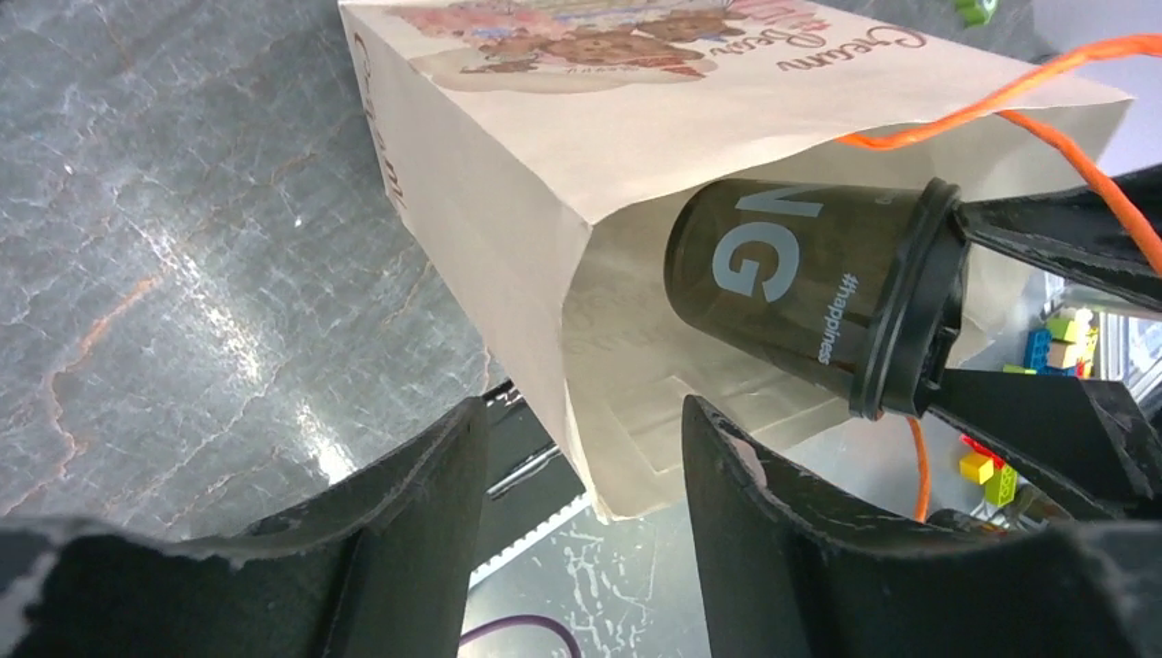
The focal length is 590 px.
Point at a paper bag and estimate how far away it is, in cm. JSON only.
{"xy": [562, 110], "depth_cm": 15.5}
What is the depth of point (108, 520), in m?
0.342
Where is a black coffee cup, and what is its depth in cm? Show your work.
Pixel: (817, 267)
Endpoints: (816, 185), (816, 383)
Apparent size = 383 - 185 = 198 px
Physical size ≈ 7.1 cm
Depth = focal length × physical size / apparent size = 590 × 7.1 / 198 = 21.2 cm
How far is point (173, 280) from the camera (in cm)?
33.0
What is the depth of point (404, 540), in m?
0.079
